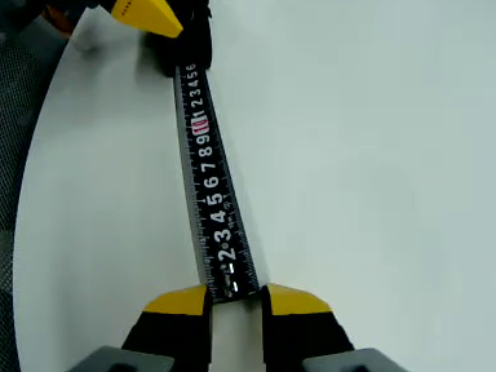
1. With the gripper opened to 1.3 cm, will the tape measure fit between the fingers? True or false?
false
